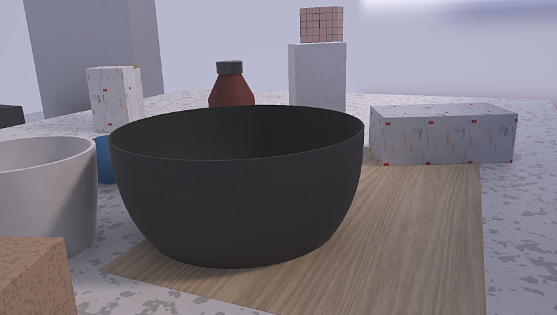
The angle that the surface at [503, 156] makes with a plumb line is 0°.
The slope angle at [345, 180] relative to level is 84°.
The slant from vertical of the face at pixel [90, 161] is 3°.
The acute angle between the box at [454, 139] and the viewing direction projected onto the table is 89°.
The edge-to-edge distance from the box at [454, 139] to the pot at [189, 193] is 4.5 in.
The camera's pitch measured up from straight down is 74°.
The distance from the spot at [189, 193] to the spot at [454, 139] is 14.7 in.
